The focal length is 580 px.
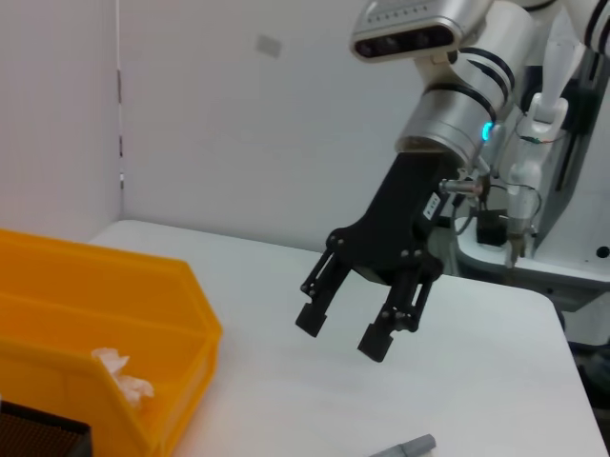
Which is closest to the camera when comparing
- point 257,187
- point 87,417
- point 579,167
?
point 87,417

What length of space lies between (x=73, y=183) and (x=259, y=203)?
235 millimetres

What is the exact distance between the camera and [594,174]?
1815 millimetres

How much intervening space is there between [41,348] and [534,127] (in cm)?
162.8

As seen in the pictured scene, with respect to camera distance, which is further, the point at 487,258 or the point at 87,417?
the point at 487,258

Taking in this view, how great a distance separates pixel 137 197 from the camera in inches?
32.41

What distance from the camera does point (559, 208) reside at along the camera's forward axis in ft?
6.193

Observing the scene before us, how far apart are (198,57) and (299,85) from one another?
133 mm

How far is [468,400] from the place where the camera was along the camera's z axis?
20.91 inches

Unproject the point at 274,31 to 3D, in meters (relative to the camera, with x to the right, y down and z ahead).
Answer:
(-0.029, -0.241, 0.703)

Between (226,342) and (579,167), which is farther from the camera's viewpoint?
(579,167)

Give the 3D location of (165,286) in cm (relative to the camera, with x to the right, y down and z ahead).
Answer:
(-10.9, 4.5, 47.6)

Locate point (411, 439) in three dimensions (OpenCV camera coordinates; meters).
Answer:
(0.092, 0.171, 0.480)

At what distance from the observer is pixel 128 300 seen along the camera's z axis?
0.487 m

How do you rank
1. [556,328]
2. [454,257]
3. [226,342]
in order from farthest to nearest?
[454,257] > [556,328] > [226,342]

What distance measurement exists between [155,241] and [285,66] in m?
0.283

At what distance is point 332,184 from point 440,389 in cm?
31.6

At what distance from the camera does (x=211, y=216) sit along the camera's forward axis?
2.664 ft

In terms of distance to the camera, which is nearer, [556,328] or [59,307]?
[59,307]

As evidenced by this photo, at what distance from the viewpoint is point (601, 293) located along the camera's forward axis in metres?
1.912

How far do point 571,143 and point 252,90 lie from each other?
1.423m

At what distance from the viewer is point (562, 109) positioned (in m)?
1.682

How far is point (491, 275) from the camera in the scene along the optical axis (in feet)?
6.398
